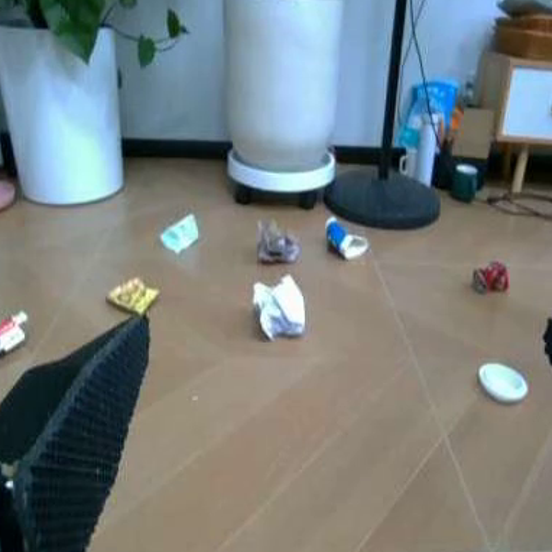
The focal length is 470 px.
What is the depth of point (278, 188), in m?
1.56
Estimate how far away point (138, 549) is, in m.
0.65
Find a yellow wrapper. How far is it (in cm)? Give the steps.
Pixel: (133, 296)
Edges: (123, 310), (142, 280)
Apparent span = sqrt((142 - 123)**2 + (310 - 280)**2) = 36 px
True span ~ 8.5 cm
Depth = focal length * true span / apparent span = 470 * 8.5 / 36 = 111.0 cm
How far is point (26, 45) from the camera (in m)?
1.38
